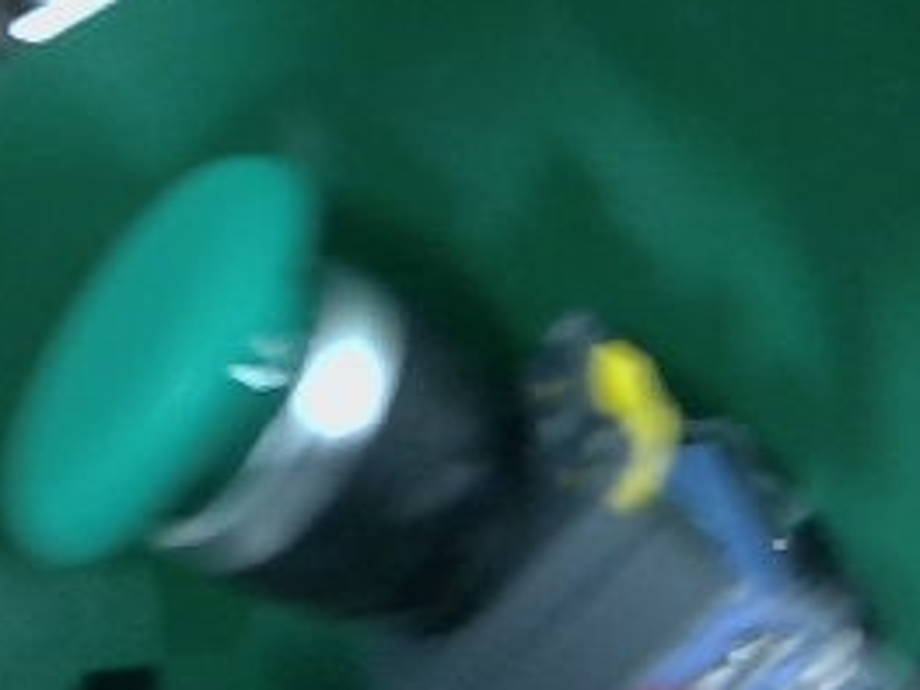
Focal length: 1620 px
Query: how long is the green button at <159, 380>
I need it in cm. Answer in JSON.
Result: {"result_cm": 4.3}
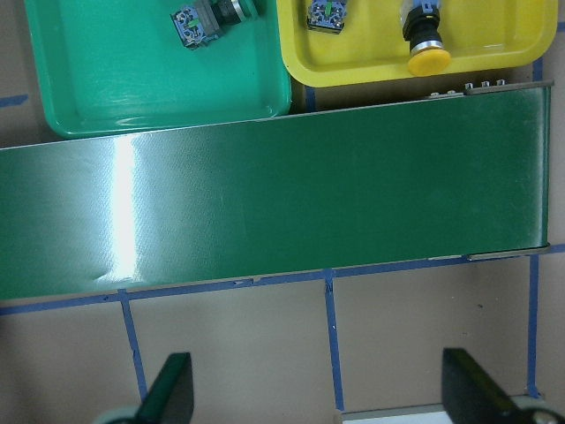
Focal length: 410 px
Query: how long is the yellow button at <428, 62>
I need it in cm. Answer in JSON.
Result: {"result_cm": 3.7}
